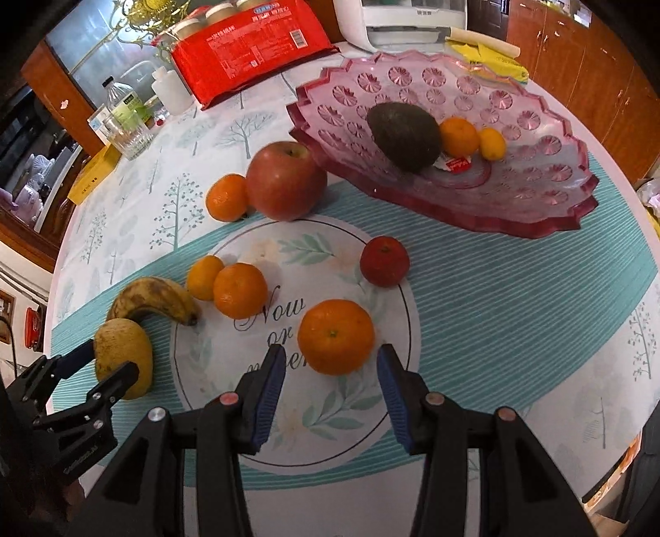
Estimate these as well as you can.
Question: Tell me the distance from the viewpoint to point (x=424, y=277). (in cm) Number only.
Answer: 17.2

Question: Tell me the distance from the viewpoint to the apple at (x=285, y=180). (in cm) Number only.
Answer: 16.4

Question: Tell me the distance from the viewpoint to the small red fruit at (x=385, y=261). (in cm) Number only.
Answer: 15.4

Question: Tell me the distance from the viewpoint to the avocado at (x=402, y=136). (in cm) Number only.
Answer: 16.6

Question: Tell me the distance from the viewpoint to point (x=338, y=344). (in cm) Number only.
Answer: 13.3

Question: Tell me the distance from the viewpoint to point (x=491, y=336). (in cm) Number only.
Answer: 14.8

